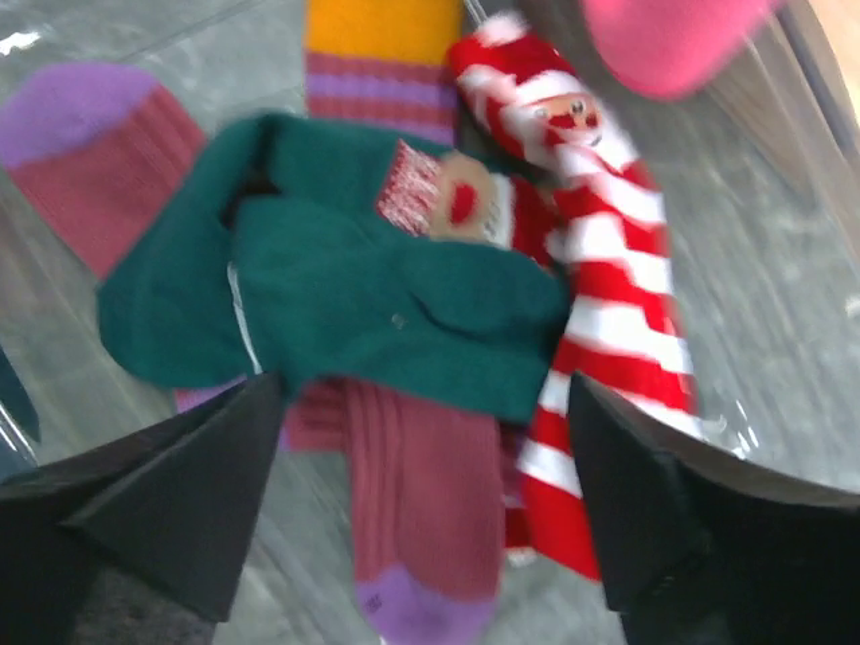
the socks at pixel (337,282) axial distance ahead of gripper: 27 mm
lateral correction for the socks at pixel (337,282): Left
